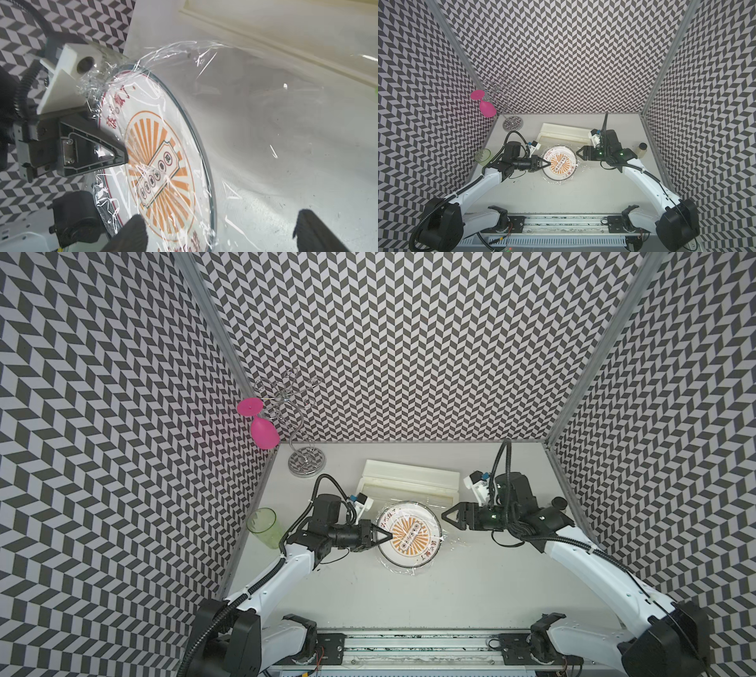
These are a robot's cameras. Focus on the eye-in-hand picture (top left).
The Euclidean distance from the gripper fingertips to the plastic wrap at pixel 251,101 is twenty-three centimetres.
